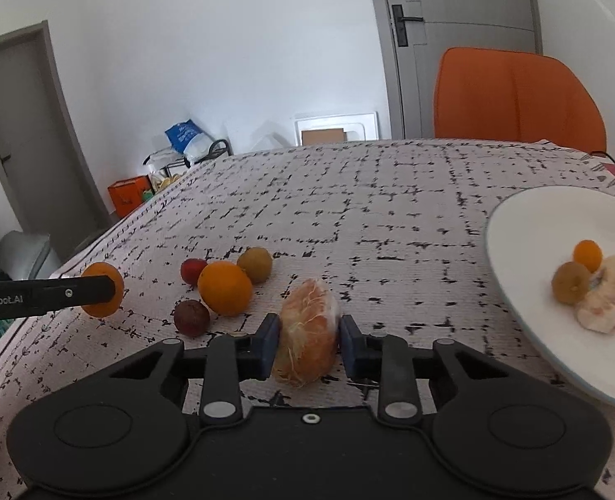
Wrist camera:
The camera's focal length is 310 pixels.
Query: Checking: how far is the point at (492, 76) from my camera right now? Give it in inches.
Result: 21.1
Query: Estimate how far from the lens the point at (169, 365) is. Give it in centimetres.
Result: 7.3
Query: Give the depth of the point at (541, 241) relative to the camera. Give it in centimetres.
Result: 18.1
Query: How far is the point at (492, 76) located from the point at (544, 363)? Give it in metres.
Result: 0.686
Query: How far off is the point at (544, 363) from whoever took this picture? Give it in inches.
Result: 4.9
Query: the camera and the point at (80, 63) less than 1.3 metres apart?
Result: no
